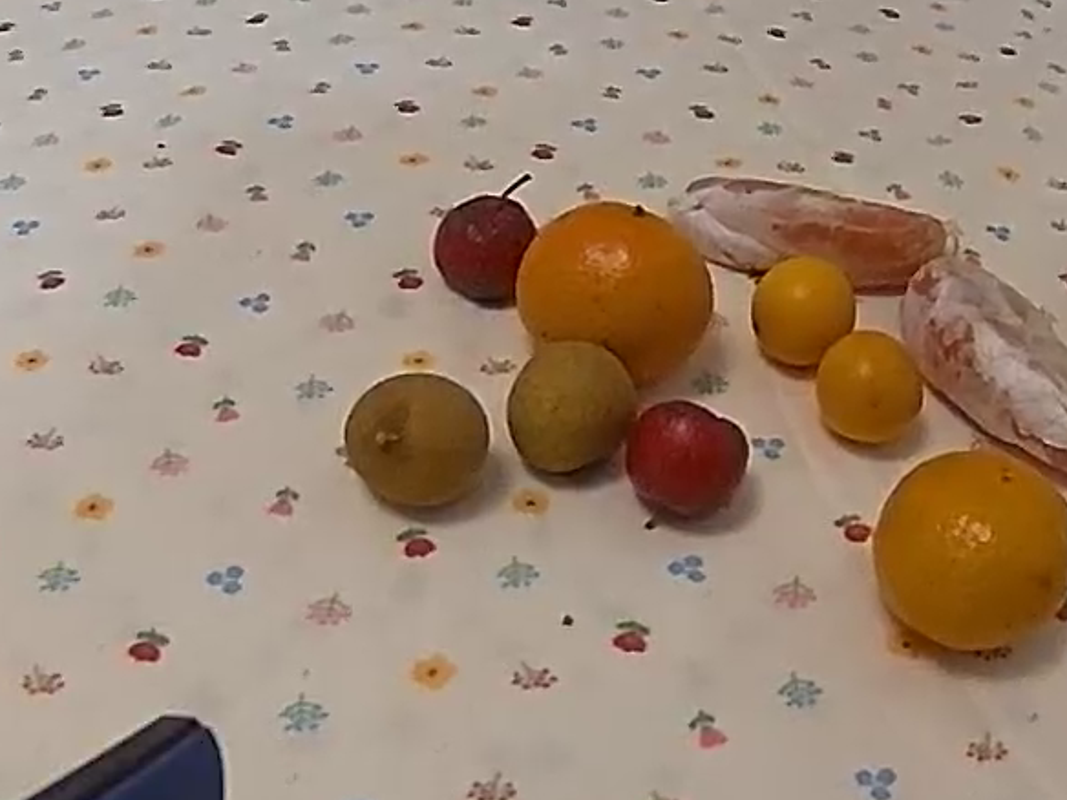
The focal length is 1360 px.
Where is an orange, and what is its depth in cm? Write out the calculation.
Location: (605, 271)
Opposite edges: (528, 245), (706, 326)
Size in the image = sqrt((706 - 528)^2 + (326 - 245)^2) = 196 px
True size ≈ 4.2 cm
Depth = focal length * true size / size in the image = 1360 * 4.2 / 196 = 29.1 cm
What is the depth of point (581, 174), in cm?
37.0
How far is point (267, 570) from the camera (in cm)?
24.8
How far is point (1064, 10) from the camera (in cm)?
52.1
